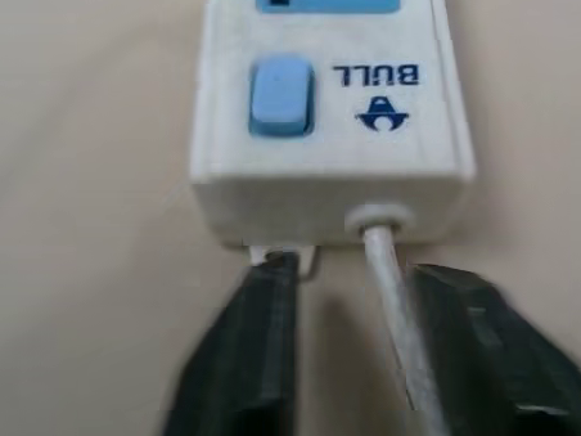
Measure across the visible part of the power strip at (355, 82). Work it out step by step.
Real size: about 5.8 cm
Edge pixels: (198, 82), (459, 82)
Size in the image = 459 - 198 = 261 px
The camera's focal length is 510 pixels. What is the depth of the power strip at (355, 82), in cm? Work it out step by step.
Depth = focal length * real size / size in the image = 510 * 5.8 / 261 = 11.3 cm
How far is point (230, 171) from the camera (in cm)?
9.9
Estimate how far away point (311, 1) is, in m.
0.12
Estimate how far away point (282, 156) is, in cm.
10.1
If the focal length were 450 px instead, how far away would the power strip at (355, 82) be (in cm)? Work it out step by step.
Depth = focal length * real size / size in the image = 450 * 5.8 / 261 = 10.0 cm
